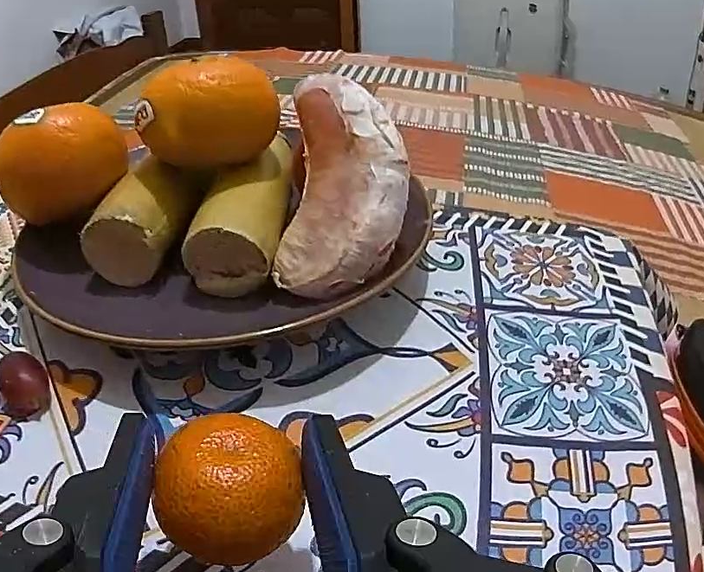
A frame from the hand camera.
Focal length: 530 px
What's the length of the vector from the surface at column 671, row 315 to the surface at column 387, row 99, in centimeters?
74.4 centimeters
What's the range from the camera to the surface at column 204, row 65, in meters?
0.208 meters
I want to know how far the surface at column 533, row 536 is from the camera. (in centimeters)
14.5 centimeters
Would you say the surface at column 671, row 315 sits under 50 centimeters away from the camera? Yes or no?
yes
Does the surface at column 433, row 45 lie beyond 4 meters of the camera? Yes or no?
no
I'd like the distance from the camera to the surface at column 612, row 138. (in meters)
0.902 meters
